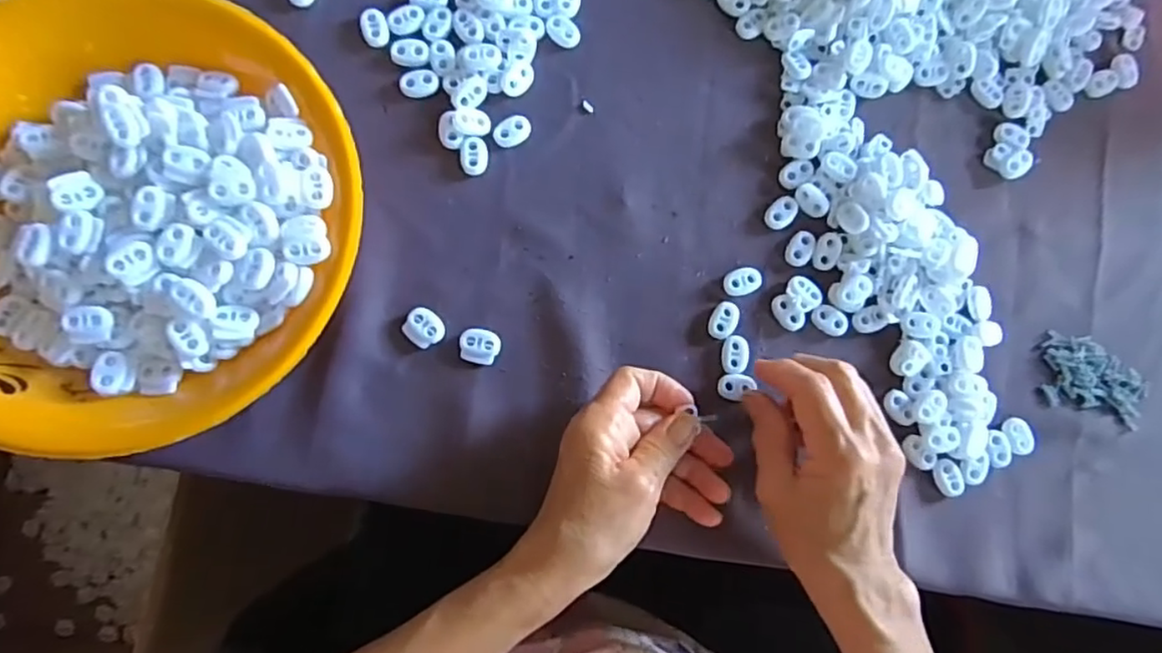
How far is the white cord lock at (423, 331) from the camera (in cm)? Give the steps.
Opposite edges: (408, 312), (439, 343)
True span ≈ 2.5 cm
Span in the image = √((439 - 408)² + (343 - 312)²) = 44 px
Focal length ≈ 650 px
Distance = focal length · true span / span in the image = 650 · 2.5 / 44 = 36.9 cm
